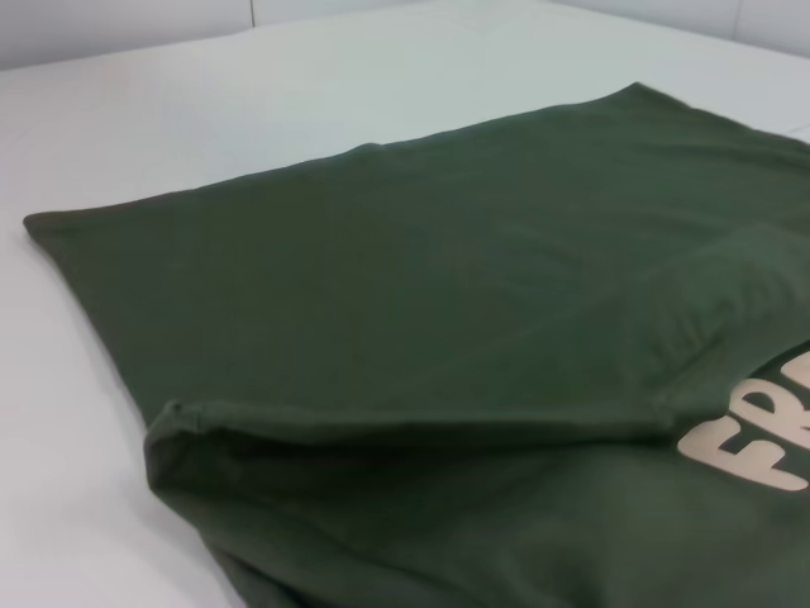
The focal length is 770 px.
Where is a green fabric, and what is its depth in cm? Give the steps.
Location: (420, 366)
Edges: (106, 346), (794, 346)
Size in pixels = 794 - 106 = 688 px
Real size ≈ 31.3 cm
Distance from the camera = focal length × real size / size in pixels = 770 × 31.3 / 688 = 35.0 cm
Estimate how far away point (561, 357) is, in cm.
34.7
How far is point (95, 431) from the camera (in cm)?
30.9
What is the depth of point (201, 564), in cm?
25.3
